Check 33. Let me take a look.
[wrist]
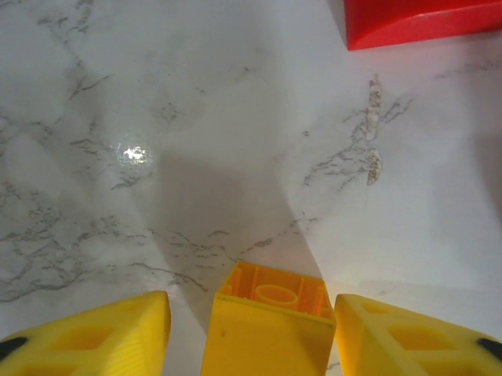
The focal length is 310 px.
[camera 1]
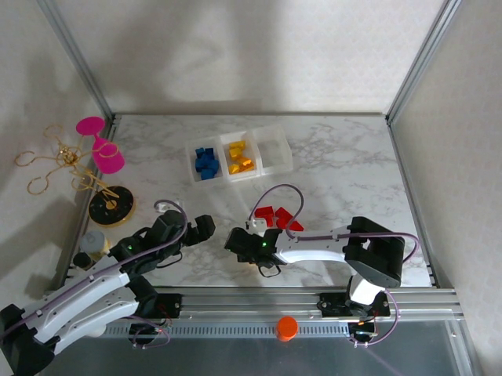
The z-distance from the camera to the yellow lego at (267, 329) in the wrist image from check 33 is 77mm.
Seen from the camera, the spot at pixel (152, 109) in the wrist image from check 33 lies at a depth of 113mm.
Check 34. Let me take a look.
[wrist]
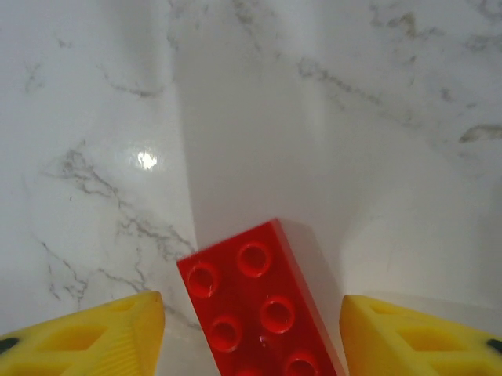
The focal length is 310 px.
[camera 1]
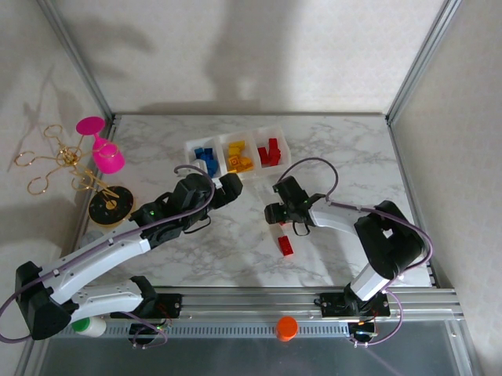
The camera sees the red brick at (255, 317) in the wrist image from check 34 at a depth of 85mm.
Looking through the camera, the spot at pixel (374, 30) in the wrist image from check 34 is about 101mm away.
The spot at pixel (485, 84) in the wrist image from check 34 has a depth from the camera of 94mm.
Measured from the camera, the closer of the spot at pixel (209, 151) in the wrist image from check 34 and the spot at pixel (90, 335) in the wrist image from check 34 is the spot at pixel (90, 335) in the wrist image from check 34.
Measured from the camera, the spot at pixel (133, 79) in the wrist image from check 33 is 114mm away.
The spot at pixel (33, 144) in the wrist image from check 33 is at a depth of 121mm.
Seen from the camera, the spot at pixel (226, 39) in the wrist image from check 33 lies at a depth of 108mm.
